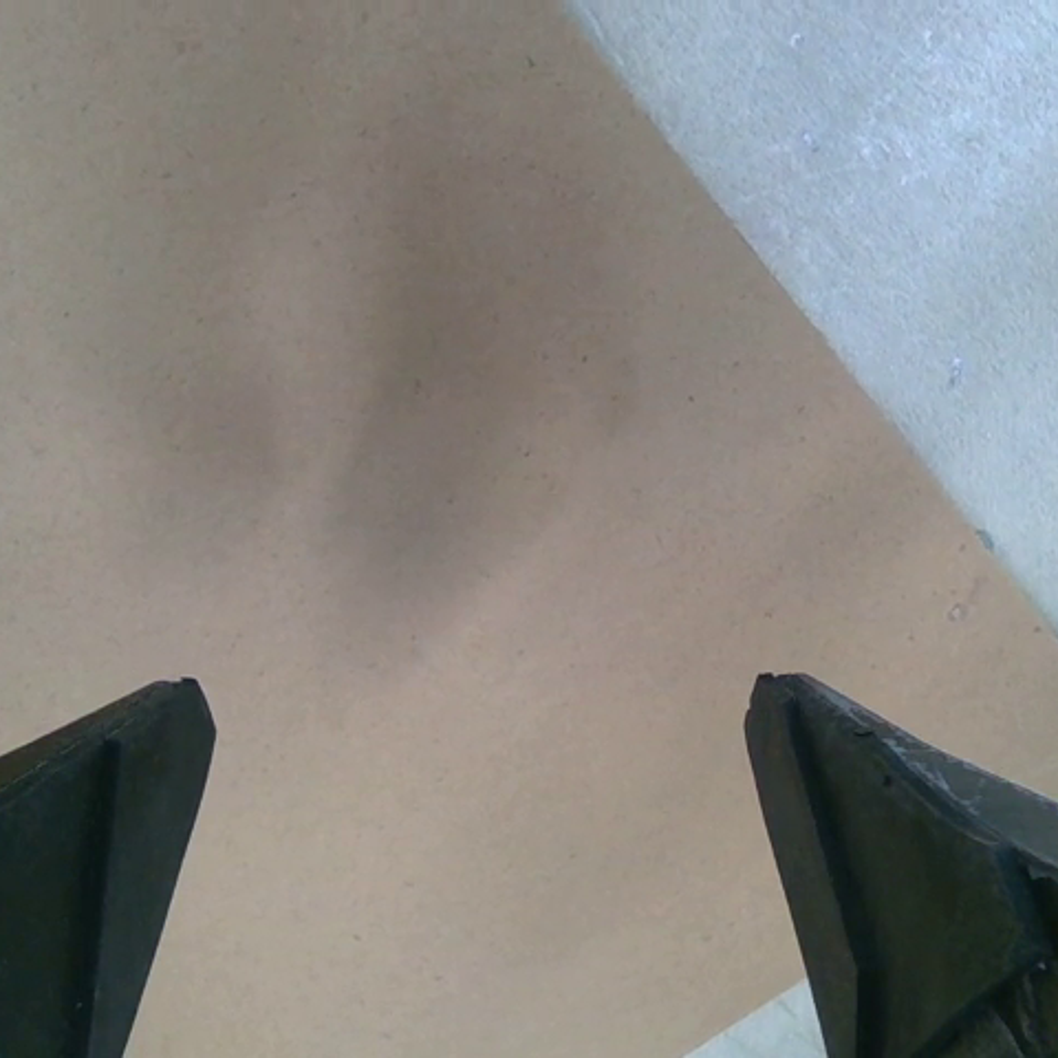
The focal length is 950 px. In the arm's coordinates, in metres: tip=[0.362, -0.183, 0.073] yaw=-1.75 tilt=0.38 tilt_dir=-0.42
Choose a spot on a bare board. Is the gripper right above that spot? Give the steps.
Bare board: pixel (135, 331)
Spot straight below the gripper: (469, 540)
Gap right in the image ≈ -0.058 m
Gap up in the image ≈ 0.045 m
Image right, in the arm's axes = (cos(yaw), sin(yaw)) = (cos(-1.75), sin(-1.75)) = (-0.178, -0.984)
Image up, in the arm's axes = (-sin(yaw), cos(yaw)) = (0.984, -0.178)
Move = gap right · image right + gap up · image up = -0.058 · (-0.178, -0.984) + 0.045 · (0.984, -0.178) = (0.055, 0.049) m
Goal = tip + move = (0.362, -0.183) + (0.055, 0.049) = (0.417, -0.134) m
Distance to move = √(0.055² + 0.049²) = 0.074 m
Lined up (within 0.02 m)? 0.074 ≥ 0.02, so no
